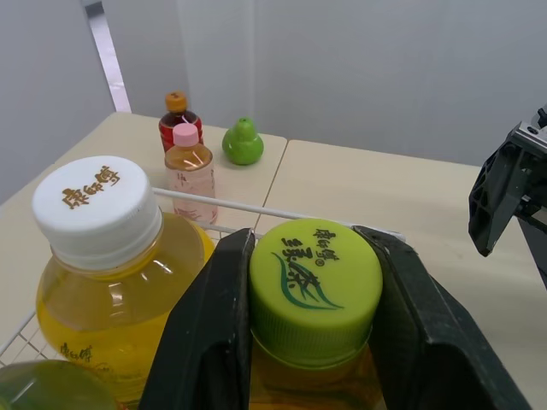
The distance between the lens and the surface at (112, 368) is 4.2 inches.
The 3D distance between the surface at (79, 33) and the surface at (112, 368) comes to 36.3 inches.
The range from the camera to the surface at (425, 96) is 31.2 inches.
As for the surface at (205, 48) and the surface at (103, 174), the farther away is the surface at (205, 48).
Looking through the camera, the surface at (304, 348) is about 2.7 inches away.
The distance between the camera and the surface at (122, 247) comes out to 3.5 inches.
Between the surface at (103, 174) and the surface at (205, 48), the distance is 30.4 inches.
